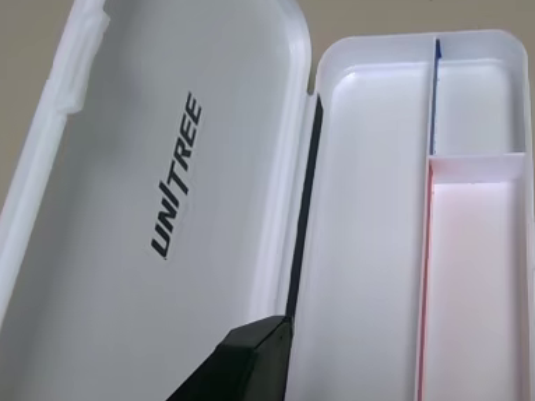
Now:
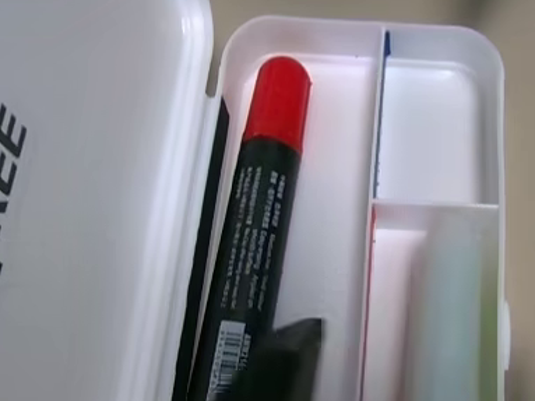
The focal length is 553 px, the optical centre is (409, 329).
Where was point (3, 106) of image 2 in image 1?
[190, 93]
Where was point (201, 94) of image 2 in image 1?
[304, 92]
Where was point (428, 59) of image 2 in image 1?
[470, 57]
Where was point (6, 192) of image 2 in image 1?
[190, 144]
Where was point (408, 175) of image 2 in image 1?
[457, 141]
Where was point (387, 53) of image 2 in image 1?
[438, 56]
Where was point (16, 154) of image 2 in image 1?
[195, 122]
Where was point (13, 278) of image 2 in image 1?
[196, 201]
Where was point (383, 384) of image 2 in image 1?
[440, 291]
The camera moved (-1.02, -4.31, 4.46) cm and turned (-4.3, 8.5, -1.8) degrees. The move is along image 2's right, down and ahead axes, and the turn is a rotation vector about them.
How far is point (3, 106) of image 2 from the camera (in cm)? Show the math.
In image 1: (190, 93)
Lens distortion: small
Without the rotation = (190, 93) rotated by (4.3, -8.5, 1.8) degrees = (87, 13)
Disparity in y = 13 − 106 = -93 px
Pixels from centre = 13 − 329 = -316 px
Depth = (focal length × move down − pixels from centre × move ahead) ÷ disparity = (553 × (-4.31) − (-316) × 4.46) ÷ (-93) = (-2383.43 − (-1409.36)) ÷ (-93) = -974.07 ÷ (-93) = 10.5 cm
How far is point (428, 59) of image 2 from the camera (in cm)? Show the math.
In image 1: (470, 57)
Lens distortion: small
Without the rotation = (470, 57) rotated by (4.3, -8.5, 1.8) degrees = (398, 6)
Disparity in y = 6 − 59 = -53 px
Pixels from centre = 6 − 329 = -323 px
Depth = (focal length × move down − pixels from centre × move ahead) ÷ disparity = (553 × (-4.31) − (-323) × 4.46) ÷ (-53) = (-2383.43 − (-1440.58)) ÷ (-53) = -942.85 ÷ (-53) = 17.8 cm
